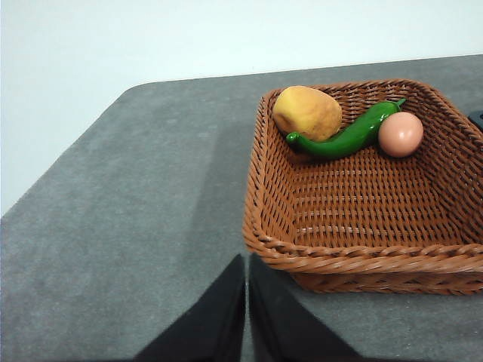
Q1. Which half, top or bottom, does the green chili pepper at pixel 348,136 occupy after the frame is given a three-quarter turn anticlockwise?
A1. Bottom

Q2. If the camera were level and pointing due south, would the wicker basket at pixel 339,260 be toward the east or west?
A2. West

